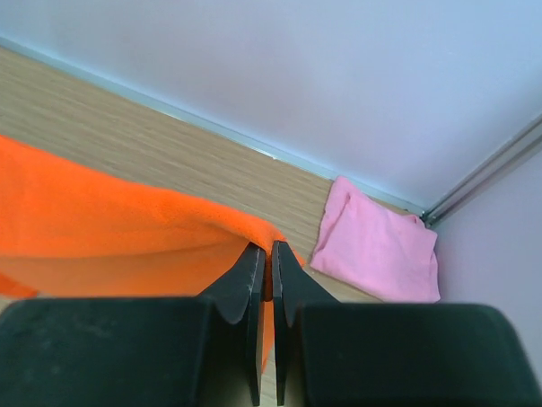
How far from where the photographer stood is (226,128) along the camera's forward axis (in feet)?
2.53

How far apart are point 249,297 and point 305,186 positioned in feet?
2.14

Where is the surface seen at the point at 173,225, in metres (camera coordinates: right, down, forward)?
(-0.041, 0.009, 0.149)

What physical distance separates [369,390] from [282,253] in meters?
0.09

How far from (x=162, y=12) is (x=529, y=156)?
0.64m

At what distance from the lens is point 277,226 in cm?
67.2

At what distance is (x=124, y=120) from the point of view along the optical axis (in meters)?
0.73

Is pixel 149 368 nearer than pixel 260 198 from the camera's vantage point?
Yes

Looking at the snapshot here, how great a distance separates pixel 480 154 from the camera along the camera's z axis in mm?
613

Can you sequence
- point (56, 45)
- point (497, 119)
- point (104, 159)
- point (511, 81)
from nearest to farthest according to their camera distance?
point (511, 81) → point (497, 119) → point (104, 159) → point (56, 45)

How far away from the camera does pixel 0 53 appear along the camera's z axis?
29.71 inches

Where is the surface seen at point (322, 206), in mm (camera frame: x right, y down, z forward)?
(105, 6, 715)

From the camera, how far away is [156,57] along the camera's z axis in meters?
0.69

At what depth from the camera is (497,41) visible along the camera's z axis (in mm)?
463

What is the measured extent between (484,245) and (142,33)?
0.70 m

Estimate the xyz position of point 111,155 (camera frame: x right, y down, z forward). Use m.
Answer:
(-0.308, -0.092, 0.681)

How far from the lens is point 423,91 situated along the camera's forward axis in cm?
55.5

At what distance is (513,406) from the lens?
0.095 feet

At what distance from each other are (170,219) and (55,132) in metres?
0.67

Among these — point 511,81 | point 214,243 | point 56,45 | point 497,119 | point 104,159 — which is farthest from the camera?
point 56,45

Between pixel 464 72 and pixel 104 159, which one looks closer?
pixel 464 72

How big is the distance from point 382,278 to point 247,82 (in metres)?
0.43

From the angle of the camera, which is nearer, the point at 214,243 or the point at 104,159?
the point at 214,243
